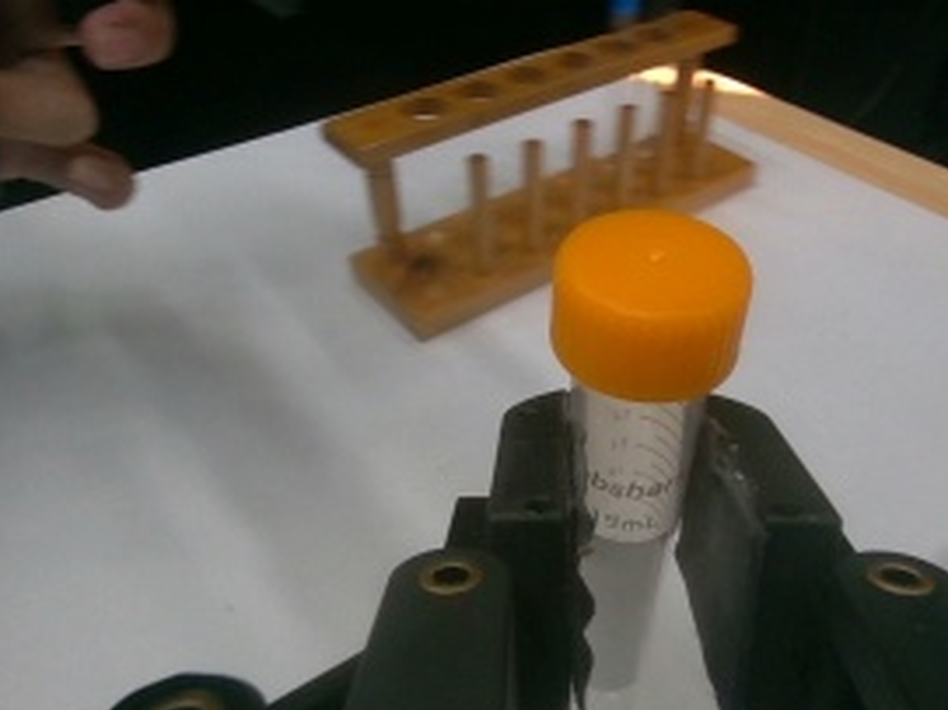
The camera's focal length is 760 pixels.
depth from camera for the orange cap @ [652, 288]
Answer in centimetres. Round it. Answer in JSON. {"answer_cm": 6}
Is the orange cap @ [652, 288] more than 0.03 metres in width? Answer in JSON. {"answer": false}
